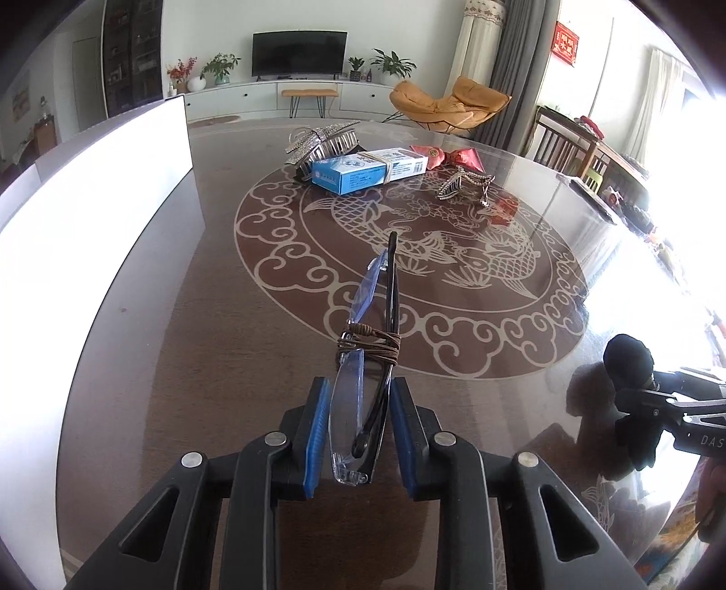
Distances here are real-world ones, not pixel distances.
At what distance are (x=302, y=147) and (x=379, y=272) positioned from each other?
0.512 ft

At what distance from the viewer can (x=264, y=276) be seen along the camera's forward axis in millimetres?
173

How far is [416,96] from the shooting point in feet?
5.334

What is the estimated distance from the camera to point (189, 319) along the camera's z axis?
14.5cm

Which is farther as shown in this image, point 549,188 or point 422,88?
point 422,88

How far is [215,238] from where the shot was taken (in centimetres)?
19.2

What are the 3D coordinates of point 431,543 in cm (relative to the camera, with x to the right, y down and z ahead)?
(3.3, 10.2, 9.0)

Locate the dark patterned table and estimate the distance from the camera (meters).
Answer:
(182,340), 0.137 meters

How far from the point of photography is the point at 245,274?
0.172 m

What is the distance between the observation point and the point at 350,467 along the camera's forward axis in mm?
109

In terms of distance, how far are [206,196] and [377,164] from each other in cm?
17.1

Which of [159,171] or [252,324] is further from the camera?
[159,171]

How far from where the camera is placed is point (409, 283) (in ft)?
0.605

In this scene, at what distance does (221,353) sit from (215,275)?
61mm

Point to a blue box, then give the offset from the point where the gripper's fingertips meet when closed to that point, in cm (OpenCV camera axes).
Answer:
[367, 169], offset (1.1, -17.0, 10.7)

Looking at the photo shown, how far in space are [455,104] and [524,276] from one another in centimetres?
182.6

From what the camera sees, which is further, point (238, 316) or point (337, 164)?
point (337, 164)

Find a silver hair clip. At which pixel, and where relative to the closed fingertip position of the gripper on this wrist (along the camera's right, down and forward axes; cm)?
(322, 136), offset (-3.3, -21.0, 10.4)

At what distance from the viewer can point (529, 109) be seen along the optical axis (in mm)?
1546

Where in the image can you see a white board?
(90, 190)

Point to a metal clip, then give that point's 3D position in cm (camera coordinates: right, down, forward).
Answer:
[463,181], at (12.3, -15.3, 27.8)

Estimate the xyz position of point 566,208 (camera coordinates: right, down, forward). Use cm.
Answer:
(36.9, -18.5, 36.1)
